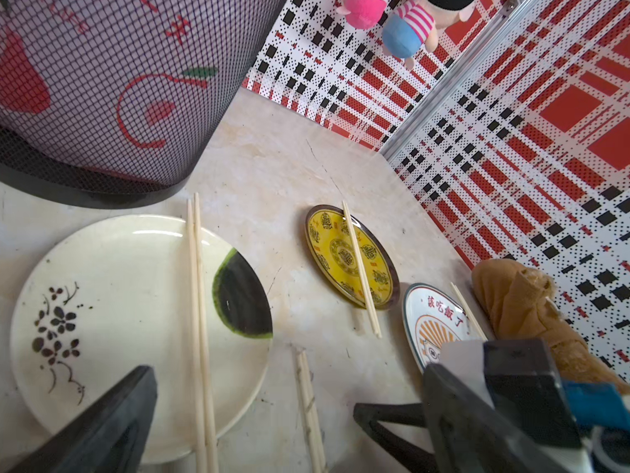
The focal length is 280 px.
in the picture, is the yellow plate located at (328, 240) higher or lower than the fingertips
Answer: higher
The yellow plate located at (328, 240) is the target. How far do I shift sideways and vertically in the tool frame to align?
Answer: 5.4 centimetres right; 9.8 centimetres down
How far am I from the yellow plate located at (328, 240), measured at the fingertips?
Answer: 27.8 centimetres
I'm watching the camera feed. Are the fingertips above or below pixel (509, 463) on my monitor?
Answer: above
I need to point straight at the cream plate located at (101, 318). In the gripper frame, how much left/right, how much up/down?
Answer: 11.1 centimetres left; 3.6 centimetres down
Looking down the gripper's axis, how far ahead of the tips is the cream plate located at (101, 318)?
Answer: 6.3 centimetres
